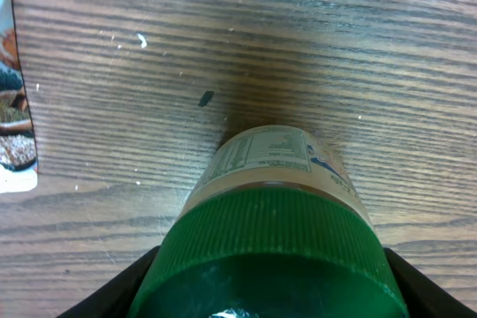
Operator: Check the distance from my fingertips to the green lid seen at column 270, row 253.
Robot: 0.039 m.
